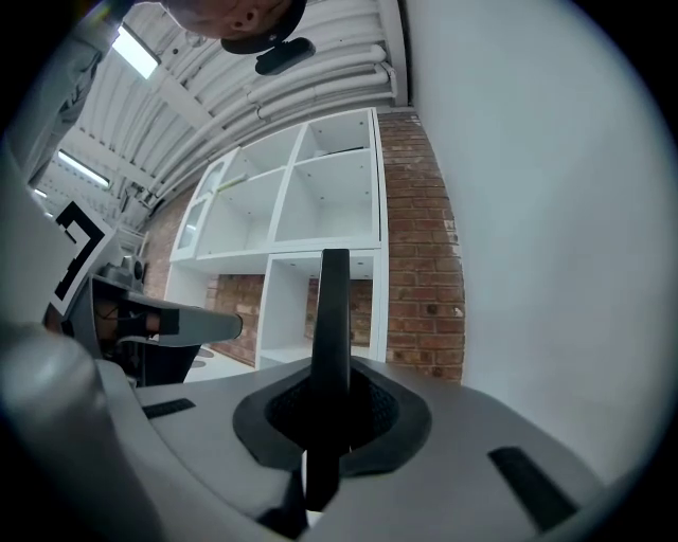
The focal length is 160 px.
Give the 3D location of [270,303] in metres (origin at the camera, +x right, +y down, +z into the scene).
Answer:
(-0.173, 0.075, 0.382)

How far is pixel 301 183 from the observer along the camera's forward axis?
51.5cm

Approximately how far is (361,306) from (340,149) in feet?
2.40

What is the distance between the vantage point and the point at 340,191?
22.43 inches

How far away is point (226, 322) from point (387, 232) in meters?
0.32

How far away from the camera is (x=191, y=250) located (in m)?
0.51

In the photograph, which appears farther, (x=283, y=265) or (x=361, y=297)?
(x=361, y=297)

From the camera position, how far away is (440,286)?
21.30 inches

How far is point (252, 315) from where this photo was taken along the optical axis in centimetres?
72.8

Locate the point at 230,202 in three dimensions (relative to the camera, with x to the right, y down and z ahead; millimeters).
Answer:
(-514, -335, 635)

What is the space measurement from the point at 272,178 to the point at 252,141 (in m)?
1.21

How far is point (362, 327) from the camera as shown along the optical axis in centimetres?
57.1

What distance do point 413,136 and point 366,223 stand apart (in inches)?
30.34

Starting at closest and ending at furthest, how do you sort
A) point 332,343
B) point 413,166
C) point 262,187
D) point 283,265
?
point 332,343, point 283,265, point 262,187, point 413,166

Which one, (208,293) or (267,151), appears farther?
(208,293)

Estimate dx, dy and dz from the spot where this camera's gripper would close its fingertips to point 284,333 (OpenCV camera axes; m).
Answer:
(-0.152, 0.123, 0.329)

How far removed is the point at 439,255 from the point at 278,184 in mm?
685

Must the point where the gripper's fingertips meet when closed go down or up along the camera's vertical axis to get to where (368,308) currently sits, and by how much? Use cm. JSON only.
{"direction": "down", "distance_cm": 7.8}

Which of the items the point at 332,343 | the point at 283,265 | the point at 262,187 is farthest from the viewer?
the point at 262,187

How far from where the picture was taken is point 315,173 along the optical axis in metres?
0.49

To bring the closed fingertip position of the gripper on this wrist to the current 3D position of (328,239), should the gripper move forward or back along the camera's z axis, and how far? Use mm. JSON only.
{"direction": "forward", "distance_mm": 240}

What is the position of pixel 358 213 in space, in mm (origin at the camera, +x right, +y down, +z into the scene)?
(78, -243, 621)

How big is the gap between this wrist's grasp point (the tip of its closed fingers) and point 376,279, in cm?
22.4

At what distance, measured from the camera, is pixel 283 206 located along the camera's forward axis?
427mm

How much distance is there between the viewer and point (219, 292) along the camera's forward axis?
827mm

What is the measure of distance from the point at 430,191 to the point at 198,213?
3.607ft

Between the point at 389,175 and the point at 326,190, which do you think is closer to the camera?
the point at 326,190
